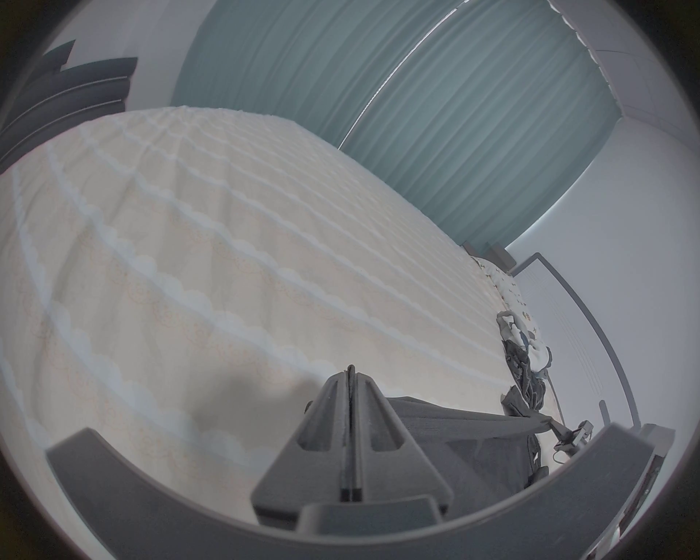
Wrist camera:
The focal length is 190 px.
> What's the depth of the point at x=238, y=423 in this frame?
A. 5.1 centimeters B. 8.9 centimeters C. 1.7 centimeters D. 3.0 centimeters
B. 8.9 centimeters
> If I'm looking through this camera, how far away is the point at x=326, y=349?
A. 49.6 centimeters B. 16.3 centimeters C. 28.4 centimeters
B. 16.3 centimeters
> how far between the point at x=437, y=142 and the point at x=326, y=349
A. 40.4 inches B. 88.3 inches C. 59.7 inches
C. 59.7 inches
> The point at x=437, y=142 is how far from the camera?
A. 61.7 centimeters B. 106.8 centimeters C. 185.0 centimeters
B. 106.8 centimeters
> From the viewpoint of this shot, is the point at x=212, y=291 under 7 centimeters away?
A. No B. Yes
A. No
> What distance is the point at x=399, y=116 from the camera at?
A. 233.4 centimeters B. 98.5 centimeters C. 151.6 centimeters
B. 98.5 centimeters
